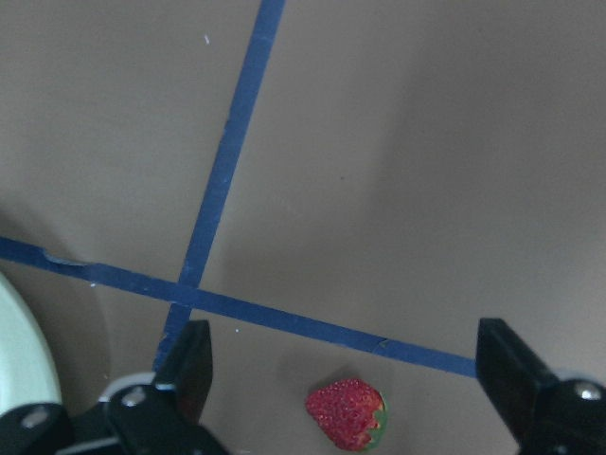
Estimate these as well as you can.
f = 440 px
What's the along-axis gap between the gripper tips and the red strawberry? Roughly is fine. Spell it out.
Three centimetres

